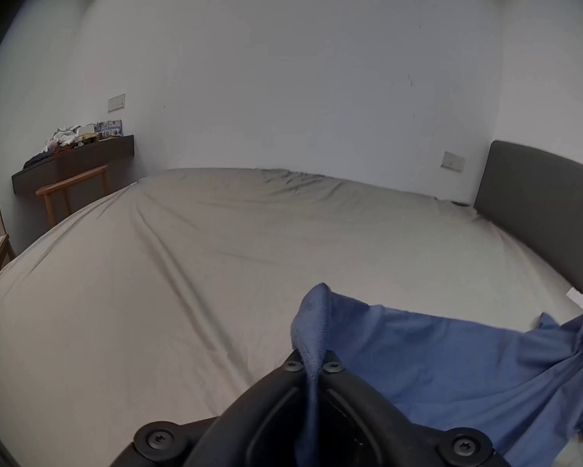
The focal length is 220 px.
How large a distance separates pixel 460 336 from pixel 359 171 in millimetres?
1071

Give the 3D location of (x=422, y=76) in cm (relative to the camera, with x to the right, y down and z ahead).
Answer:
(68.5, -90.8, 87.6)

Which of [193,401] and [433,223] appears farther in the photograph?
[433,223]

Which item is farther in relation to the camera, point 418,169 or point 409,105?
point 418,169

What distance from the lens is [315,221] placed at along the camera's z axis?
593 mm

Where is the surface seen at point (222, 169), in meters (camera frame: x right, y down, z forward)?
(-0.383, -0.351, 1.149)

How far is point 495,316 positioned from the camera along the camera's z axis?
0.272 metres

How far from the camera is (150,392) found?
0.529ft

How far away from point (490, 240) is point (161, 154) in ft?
5.810

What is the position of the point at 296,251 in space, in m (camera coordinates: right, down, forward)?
(0.011, 0.037, 0.441)

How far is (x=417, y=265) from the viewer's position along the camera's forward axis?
0.425 metres

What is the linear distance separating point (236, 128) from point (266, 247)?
3.051 ft

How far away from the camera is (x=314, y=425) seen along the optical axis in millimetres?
69

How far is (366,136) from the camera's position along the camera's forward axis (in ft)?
3.525

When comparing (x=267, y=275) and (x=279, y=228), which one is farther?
(x=279, y=228)

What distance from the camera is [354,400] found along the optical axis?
0.057 m

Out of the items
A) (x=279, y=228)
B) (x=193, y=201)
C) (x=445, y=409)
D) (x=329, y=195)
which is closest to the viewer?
(x=445, y=409)

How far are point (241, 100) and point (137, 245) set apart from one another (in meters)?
0.965

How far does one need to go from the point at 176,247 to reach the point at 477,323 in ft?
1.890

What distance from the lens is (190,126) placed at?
1.104 meters

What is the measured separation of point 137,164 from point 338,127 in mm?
1279

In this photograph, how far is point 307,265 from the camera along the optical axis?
39.8 centimetres

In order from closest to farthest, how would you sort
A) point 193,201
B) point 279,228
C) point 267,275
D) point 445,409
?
point 445,409 → point 267,275 → point 279,228 → point 193,201
